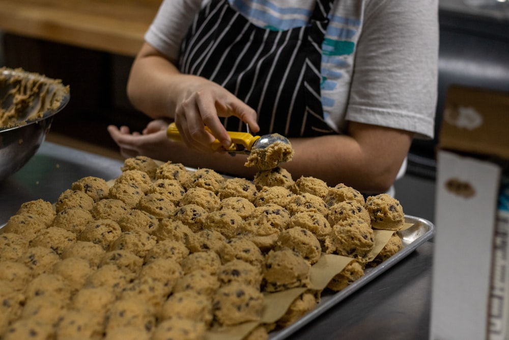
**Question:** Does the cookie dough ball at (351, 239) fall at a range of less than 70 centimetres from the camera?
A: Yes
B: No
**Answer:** B

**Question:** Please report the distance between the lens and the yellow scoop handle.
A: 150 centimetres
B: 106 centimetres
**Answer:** B

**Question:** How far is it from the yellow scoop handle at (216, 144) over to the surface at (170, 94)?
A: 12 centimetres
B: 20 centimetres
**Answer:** B

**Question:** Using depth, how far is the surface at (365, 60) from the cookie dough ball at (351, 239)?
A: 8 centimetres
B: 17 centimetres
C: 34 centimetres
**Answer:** C

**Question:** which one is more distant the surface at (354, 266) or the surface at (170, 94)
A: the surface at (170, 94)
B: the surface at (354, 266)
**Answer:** A

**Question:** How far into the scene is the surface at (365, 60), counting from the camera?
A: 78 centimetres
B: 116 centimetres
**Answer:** B

